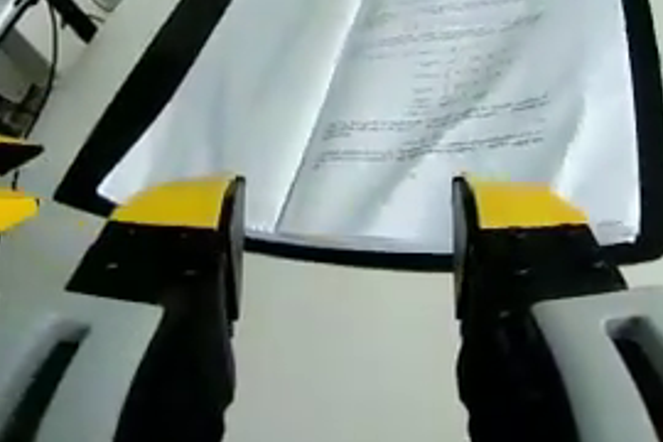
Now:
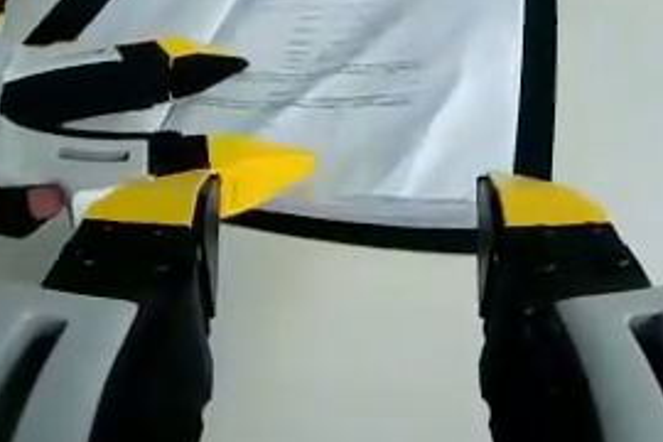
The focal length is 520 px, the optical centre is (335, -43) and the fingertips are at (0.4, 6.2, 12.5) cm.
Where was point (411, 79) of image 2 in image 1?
[538, 117]
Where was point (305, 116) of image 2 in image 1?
[443, 162]
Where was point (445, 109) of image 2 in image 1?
[575, 142]
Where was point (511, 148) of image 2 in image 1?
[636, 167]
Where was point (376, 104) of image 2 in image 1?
[511, 144]
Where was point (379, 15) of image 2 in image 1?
[494, 55]
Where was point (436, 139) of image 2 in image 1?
[572, 172]
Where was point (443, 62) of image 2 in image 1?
[564, 96]
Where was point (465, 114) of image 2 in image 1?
[594, 144]
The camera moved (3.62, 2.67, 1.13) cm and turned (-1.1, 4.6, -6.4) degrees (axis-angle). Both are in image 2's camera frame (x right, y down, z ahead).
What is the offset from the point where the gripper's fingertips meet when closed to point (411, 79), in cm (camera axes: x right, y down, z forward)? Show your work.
In image 1: (538, 117)
Lens distortion: too large to triangulate
Depth: about 22.2 cm
Right of the camera: about 3.3 cm
Down from the camera: about 5.4 cm
Offset = (right, down, depth) - fingertips = (3.3, 5.4, 22.2) - (0.4, 6.2, 12.5) = (2.9, -0.8, 9.7) cm
Would the fingertips close on that exact spot? no
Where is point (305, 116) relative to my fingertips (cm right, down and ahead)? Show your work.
In image 1: (443, 162)
Lens distortion: too large to triangulate
Depth: about 22.8 cm
Right of the camera: about -1.4 cm
Down from the camera: about 7.2 cm
Offset = (right, down, depth) - fingertips = (-1.4, 7.2, 22.8) - (0.4, 6.2, 12.5) = (-1.8, 1.0, 10.3) cm
Would the fingertips close on that exact spot? no
